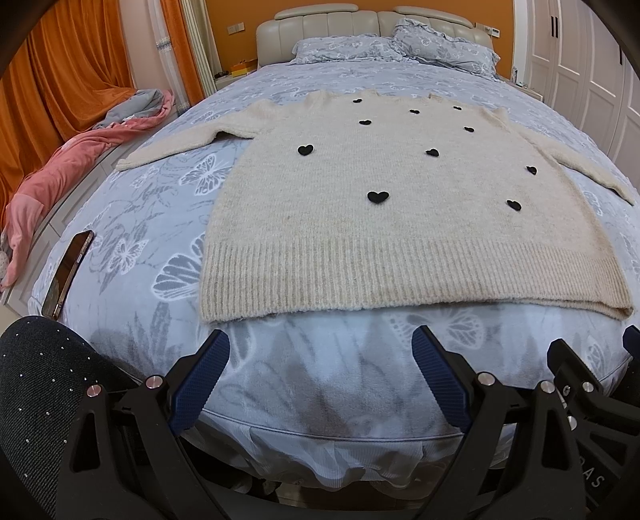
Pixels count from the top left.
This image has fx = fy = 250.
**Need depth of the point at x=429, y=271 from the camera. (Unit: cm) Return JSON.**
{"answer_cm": 16.7}

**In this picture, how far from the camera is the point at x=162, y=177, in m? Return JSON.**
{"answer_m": 0.344}

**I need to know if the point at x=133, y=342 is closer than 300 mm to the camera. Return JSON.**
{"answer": true}

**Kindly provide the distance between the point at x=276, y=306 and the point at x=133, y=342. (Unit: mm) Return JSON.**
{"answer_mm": 143}

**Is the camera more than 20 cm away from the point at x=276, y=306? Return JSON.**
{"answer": false}

